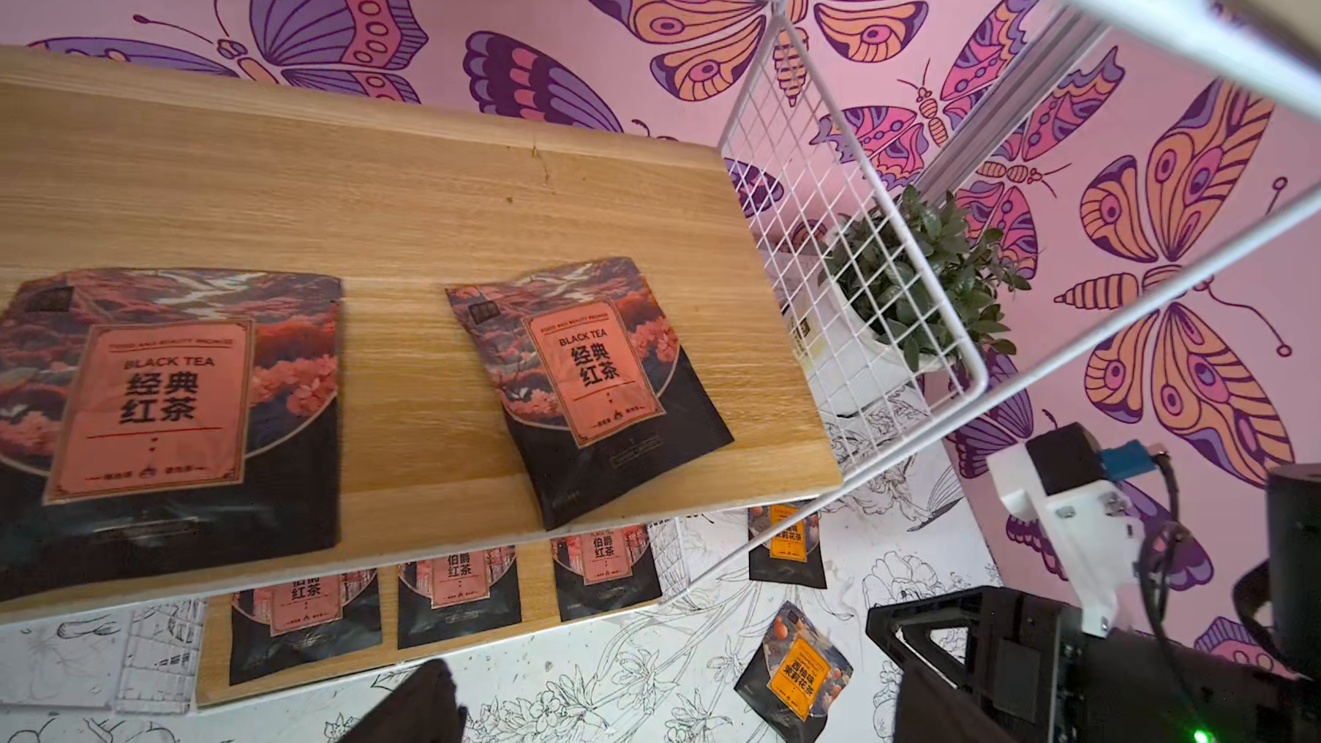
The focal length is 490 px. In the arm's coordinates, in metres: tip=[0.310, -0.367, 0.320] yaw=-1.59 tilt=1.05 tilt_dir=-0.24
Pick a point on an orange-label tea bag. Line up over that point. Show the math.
Orange-label tea bag: pixel (158, 403)
Spot straight below the gripper: (520, 717)
Gap right in the image ~ -0.129 m
Gap up in the image ~ 0.066 m
Image right, in the arm's axes = (cos(yaw), sin(yaw)) = (cos(-1.59), sin(-1.59)) = (-0.019, -1.000)
Image up, in the arm's axes = (-sin(yaw), cos(yaw)) = (1.000, -0.019)
Move = gap right * image right + gap up * image up = -0.129 * (-0.019, -1.000) + 0.066 * (1.000, -0.019) = (0.068, 0.128) m
Target = tip + move = (0.310, -0.367) + (0.068, 0.128) = (0.378, -0.239) m
Distance to move = sqrt(0.068**2 + 0.128**2) = 0.145 m
Already lined up (within 0.02 m)? 0.145 >= 0.02, so no
